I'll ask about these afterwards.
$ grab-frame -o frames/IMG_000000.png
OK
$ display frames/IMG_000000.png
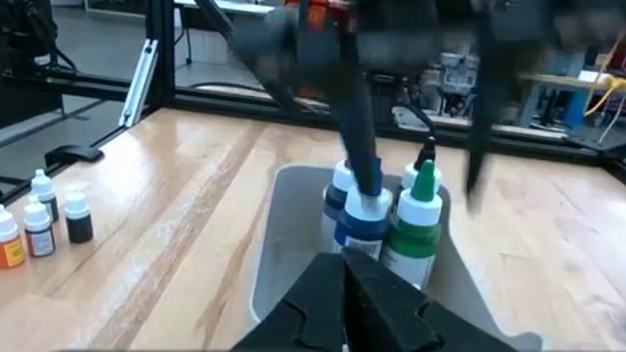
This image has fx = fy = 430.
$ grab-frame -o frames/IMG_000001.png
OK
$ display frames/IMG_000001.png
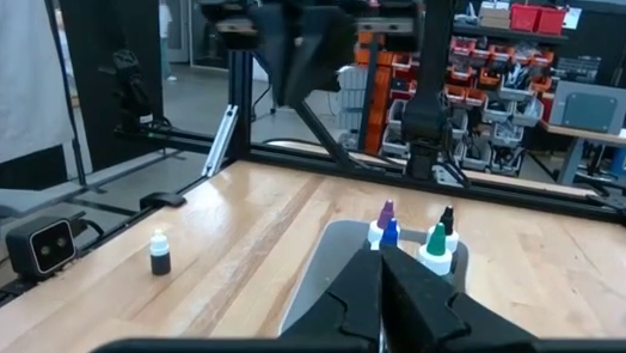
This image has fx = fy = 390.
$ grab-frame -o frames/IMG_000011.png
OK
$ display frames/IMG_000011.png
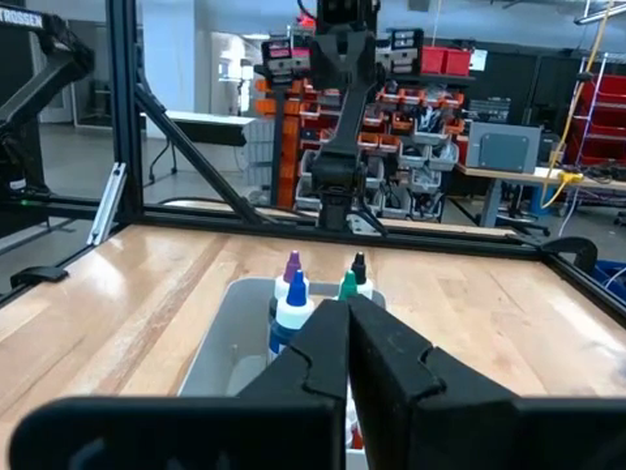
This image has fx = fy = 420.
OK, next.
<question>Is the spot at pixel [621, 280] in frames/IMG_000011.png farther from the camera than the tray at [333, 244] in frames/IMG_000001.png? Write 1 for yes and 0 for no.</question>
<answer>1</answer>
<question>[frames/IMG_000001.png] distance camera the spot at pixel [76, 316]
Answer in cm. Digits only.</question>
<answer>35.2</answer>
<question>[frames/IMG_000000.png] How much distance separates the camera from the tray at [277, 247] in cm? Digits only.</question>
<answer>36.2</answer>
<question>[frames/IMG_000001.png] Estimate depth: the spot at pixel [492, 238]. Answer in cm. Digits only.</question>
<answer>55.1</answer>
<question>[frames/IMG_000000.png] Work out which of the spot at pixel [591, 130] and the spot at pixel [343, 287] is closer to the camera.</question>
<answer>spot at pixel [343, 287]</answer>
